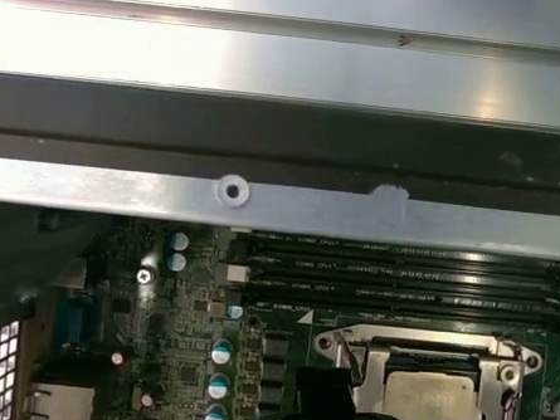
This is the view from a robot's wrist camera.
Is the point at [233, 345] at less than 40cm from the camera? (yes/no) Yes.
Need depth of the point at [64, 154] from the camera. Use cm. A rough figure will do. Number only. 7
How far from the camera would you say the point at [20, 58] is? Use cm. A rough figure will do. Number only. 24
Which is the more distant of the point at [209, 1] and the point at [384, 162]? point at [209, 1]
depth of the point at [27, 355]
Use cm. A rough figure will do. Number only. 19
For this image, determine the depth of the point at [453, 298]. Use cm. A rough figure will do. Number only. 22
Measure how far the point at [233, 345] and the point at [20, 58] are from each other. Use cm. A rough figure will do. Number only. 17
